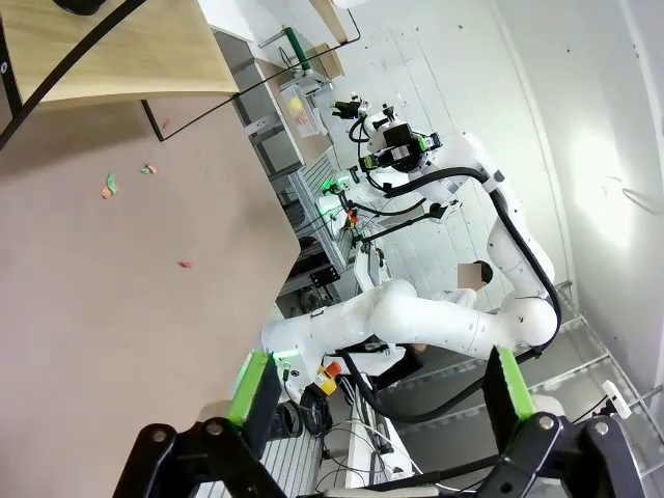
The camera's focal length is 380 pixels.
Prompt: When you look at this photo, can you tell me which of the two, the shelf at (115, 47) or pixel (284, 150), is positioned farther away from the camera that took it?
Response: pixel (284, 150)

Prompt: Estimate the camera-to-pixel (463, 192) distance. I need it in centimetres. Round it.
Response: 339

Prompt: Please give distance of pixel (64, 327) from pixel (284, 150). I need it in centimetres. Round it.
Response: 307

